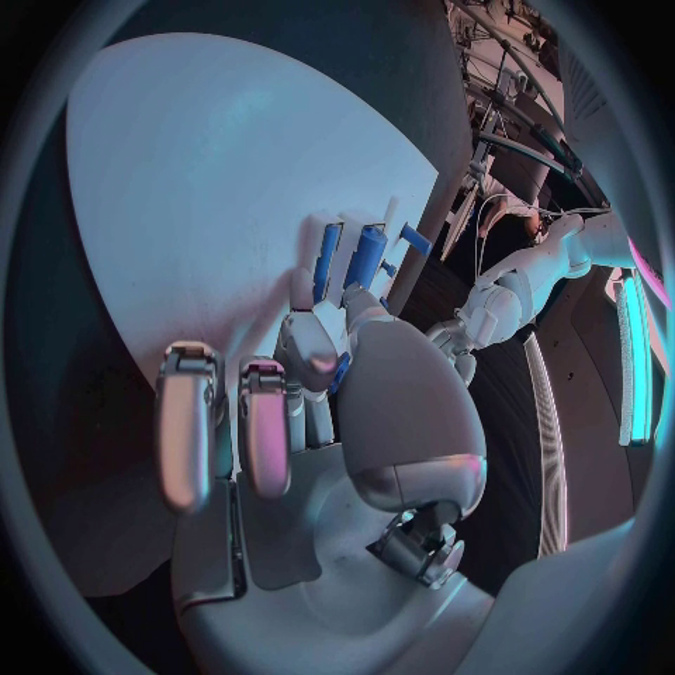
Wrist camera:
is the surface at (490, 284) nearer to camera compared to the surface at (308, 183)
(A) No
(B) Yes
A

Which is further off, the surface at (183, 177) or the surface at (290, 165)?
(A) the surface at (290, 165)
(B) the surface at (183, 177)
A

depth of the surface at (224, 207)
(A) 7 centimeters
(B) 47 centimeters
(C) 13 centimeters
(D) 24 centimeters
A

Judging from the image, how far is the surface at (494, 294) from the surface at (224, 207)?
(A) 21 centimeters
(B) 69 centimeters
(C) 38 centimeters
C

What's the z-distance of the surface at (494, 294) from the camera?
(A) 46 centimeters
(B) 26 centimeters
B

